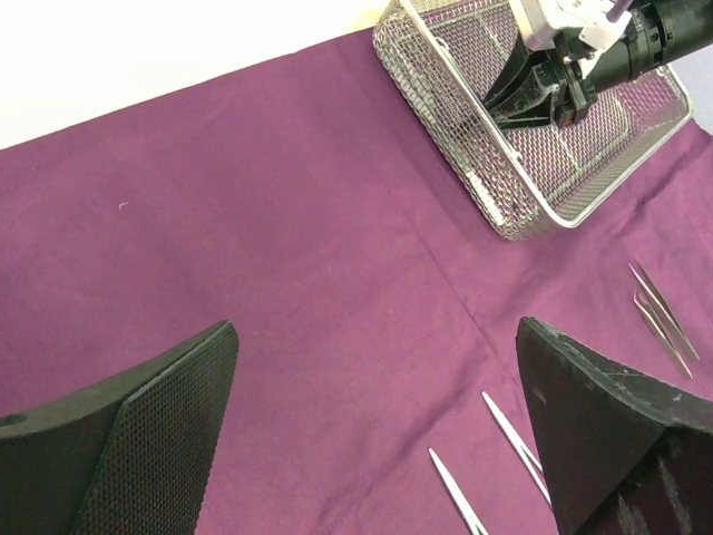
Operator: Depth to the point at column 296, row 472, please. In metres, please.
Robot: Depth: 0.303 metres.
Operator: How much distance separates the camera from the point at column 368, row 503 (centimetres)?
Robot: Its depth is about 31.7 centimetres.
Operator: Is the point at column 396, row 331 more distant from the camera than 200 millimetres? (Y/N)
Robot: Y
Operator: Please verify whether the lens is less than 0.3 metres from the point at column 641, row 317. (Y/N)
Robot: N
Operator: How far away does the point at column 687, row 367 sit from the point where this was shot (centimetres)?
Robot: The camera is 51.0 centimetres from the point at column 687, row 367.
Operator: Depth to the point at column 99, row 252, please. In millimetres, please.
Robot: 291 millimetres from the camera.
